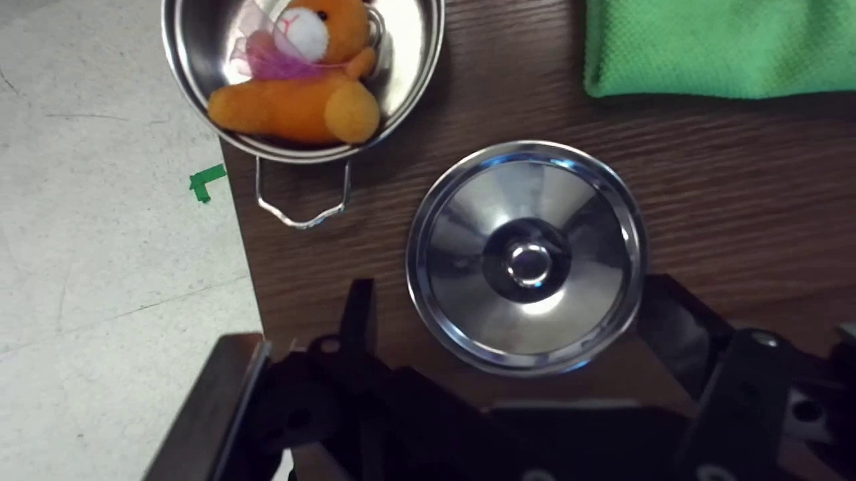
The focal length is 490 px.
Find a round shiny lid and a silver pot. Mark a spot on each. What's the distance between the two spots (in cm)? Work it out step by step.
Round shiny lid: at (527, 242), depth: about 20.5 cm
Silver pot: at (200, 21), depth: about 18.7 cm
Offset in the image plane: about 15.3 cm
Depth offset = 20.5 - 18.7 = 1.8 cm
Total distance = sqrt(offset in the image plane^2 + depth offset^2) = sqrt(15.3^2 + 1.8^2) = 15.4 cm
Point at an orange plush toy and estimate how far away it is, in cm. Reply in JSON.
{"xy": [304, 102], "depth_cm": 17.5}
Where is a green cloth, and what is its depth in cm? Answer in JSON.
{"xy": [738, 49], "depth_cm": 17.3}
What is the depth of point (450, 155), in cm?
20.6
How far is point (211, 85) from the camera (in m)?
0.189
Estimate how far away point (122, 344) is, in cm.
101.9
